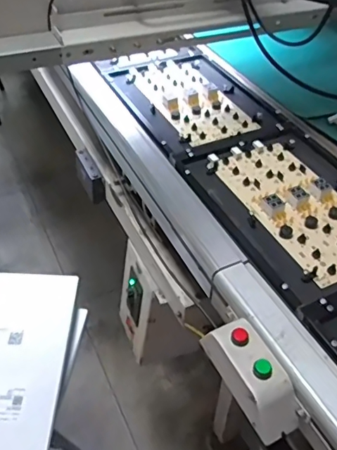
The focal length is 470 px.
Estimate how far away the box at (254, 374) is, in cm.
46.8
